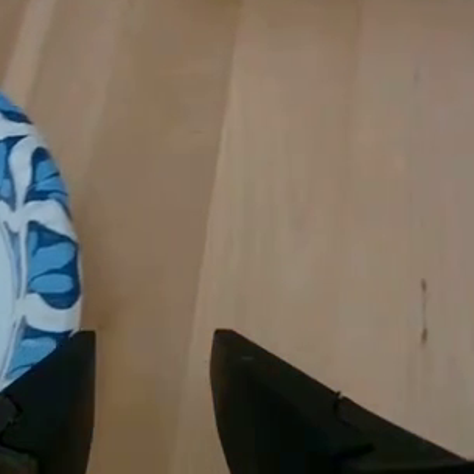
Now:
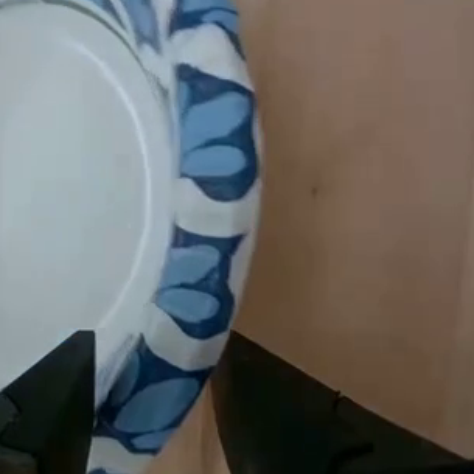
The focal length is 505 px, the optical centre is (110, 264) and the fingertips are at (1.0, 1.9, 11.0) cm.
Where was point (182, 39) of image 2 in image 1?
[33, 206]
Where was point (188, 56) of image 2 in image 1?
[38, 217]
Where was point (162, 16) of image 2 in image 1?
[21, 190]
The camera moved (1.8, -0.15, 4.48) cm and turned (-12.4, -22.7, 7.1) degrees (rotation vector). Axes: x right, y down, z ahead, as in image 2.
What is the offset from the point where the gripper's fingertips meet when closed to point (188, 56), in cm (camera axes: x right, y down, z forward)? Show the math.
Match in image 1: (38, 217)
Lens distortion: small
Without the rotation = (38, 217) rotated by (12.4, 22.7, -7.1) degrees = (230, 96)
Parallax in x = 230 - 188 = 42 px
Pixels from centre = 230 - 110 = 120 px
Depth = (focal length * move right - pixels from centre * move ahead) / parallax = (505 * 1.8 - 120 * 4.48) / 42 = (909 - 537.6) / 42 = 371.4 / 42 = 8.8 cm
Right of the camera = (x - centre x) * depth / focal length = (188 - 110) * 8.8 / 505 = 1.4 cm
Down from the camera = (y - centre y) * depth / focal length = (56 - 264) * 8.8 / 505 = -3.6 cm
From the fingertips = (right, down, depth) - fingertips = (1.4, -3.6, 8.8) - (1.0, 1.9, 11.0) = (0.4, -5.5, -2.2) cm
Would closing now pinch that exact spot? no
